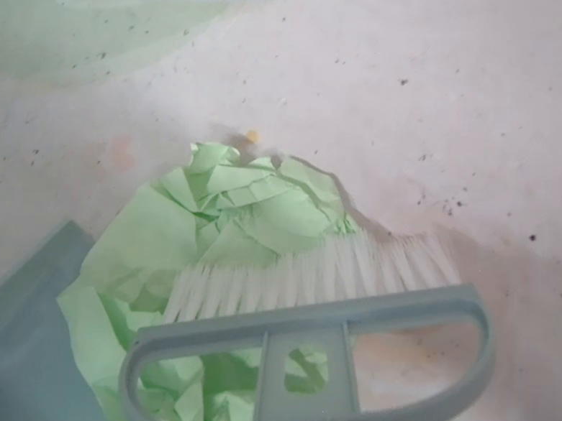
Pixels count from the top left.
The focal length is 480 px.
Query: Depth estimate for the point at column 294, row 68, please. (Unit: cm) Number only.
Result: 21.4
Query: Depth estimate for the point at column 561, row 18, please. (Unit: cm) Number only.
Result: 19.8
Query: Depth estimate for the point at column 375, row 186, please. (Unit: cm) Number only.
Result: 19.6
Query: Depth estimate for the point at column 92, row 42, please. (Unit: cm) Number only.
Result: 23.5
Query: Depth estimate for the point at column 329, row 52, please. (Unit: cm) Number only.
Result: 21.3
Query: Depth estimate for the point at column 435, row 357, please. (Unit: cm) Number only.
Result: 17.8
